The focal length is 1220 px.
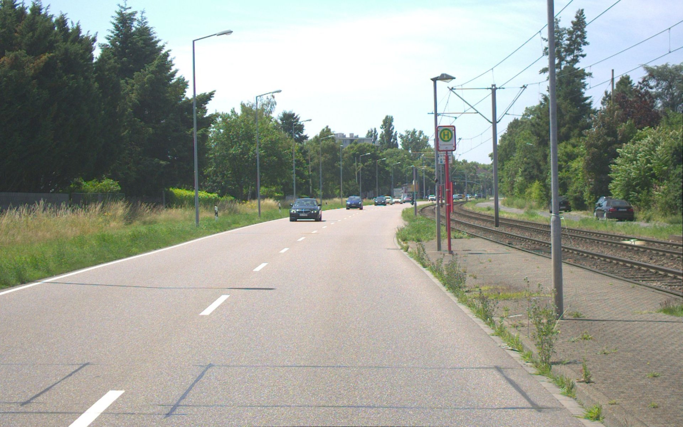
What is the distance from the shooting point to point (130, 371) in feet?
35.1

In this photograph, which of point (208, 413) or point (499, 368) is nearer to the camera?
point (208, 413)

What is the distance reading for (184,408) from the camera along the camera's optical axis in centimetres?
879

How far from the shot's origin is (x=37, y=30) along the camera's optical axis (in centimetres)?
5678

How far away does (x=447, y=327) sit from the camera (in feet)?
47.7

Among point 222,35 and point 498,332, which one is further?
point 222,35

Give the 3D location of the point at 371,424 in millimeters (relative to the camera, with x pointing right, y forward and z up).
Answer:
(216, 8279, -1454)

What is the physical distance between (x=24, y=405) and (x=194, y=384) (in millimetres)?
1530

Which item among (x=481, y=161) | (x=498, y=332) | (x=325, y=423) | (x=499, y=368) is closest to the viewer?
(x=325, y=423)

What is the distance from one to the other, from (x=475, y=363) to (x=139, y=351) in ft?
10.8

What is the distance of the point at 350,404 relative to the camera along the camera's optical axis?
30.3 ft

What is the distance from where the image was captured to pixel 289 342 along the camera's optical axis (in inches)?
502

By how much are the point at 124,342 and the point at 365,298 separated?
6208 millimetres

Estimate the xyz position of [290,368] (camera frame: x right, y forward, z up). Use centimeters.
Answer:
(-44, 1097, -142)

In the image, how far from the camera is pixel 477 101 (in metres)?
63.0

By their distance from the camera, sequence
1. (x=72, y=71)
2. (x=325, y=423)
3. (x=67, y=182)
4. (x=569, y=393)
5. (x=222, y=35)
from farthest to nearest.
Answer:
(x=67, y=182) > (x=72, y=71) > (x=222, y=35) > (x=569, y=393) > (x=325, y=423)

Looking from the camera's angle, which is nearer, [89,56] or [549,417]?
[549,417]

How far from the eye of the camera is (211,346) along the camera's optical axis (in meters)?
12.4

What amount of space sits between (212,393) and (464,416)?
2.08m

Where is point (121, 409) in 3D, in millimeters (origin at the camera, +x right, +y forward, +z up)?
(-1585, 8869, -1443)

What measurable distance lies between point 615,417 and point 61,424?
377 centimetres

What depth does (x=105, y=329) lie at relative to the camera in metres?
13.9

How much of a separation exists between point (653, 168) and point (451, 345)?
6727 centimetres
